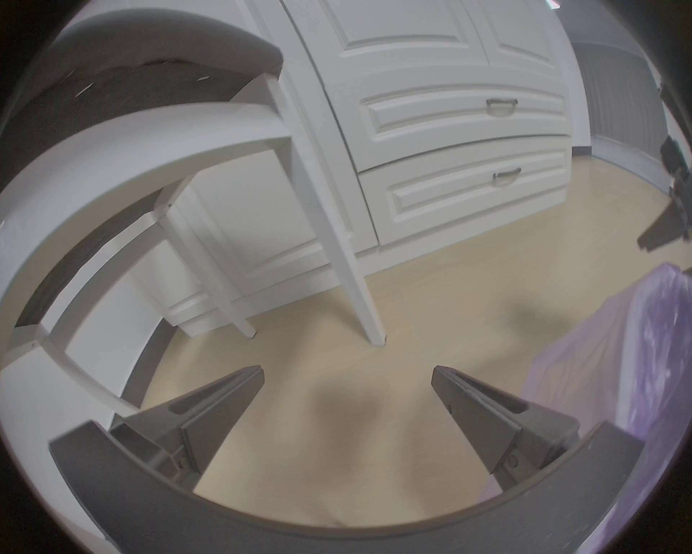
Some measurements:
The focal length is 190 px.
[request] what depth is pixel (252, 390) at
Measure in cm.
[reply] approx. 8 centimetres
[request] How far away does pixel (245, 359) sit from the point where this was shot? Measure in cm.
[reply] approx. 43 centimetres
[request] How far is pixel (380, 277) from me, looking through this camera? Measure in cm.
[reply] approx. 50 centimetres
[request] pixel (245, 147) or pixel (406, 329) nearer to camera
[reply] pixel (245, 147)
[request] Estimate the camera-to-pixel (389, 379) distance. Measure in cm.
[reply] approx. 29 centimetres
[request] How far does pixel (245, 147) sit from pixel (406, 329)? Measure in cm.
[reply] approx. 36 centimetres
